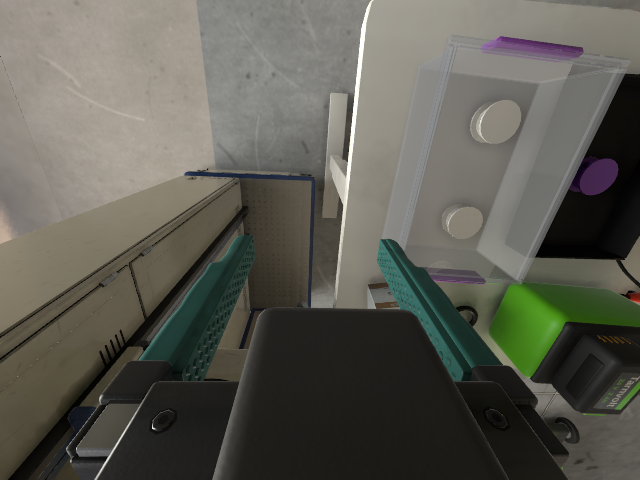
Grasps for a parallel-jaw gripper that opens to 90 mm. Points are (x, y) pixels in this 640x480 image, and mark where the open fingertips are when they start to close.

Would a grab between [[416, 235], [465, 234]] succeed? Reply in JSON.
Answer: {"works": false, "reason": "finger_hits_object"}

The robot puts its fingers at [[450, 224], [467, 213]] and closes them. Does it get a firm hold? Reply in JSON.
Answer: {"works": false, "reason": "too_narrow"}

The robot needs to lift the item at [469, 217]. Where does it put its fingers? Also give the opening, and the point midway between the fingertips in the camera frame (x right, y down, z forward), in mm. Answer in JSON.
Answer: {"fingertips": [[443, 237], [475, 199]], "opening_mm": 73, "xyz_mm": [220, -33, 406]}

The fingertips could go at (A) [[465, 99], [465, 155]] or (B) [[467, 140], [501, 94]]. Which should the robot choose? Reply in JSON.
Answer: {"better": "B", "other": "slips"}

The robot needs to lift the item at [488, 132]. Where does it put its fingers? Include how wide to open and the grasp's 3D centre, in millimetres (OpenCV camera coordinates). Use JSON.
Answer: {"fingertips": [[484, 151], [497, 92]], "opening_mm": 73, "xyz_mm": [233, -160, 350]}

